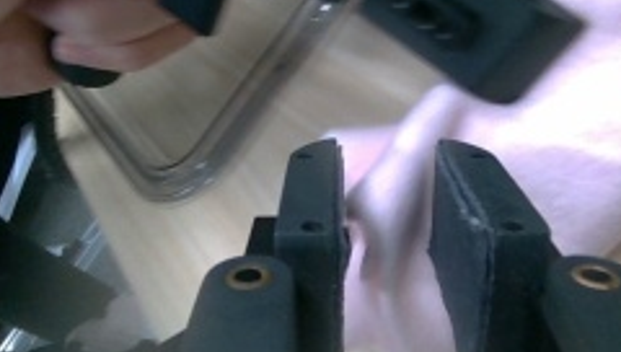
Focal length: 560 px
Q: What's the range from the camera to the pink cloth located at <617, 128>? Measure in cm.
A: Somewhere near 10.5 centimetres.
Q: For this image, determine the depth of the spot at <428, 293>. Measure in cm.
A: The camera is 10.0 centimetres from the spot at <428, 293>.
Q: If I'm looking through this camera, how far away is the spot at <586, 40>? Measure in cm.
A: Maybe 9.9 centimetres.
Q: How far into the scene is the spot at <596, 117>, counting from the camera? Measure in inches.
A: About 4.1 inches from the camera.
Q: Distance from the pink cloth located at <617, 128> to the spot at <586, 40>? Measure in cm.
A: It comes to 1.9 centimetres.
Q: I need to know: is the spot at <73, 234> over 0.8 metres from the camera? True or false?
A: true
